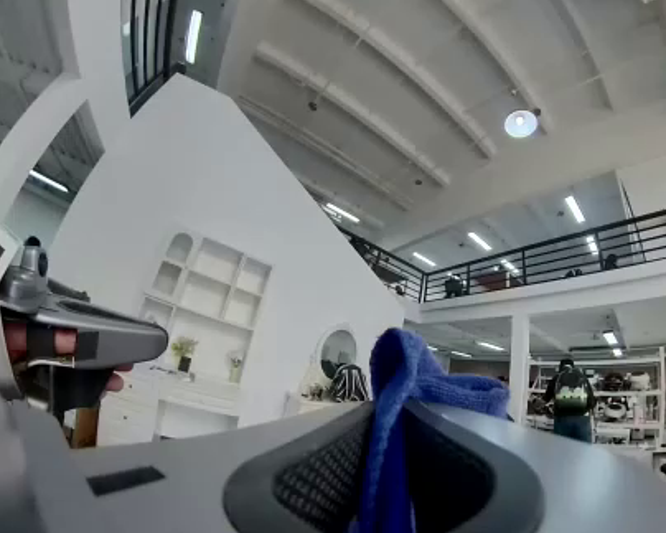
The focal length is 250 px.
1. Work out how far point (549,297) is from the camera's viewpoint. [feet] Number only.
8.9
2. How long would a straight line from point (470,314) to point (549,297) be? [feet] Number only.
4.8
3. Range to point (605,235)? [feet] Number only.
7.8
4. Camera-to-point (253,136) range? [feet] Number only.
9.4
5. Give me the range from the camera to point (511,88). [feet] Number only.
10.7
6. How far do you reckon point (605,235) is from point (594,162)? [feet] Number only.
4.6
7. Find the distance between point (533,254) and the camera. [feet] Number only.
11.1
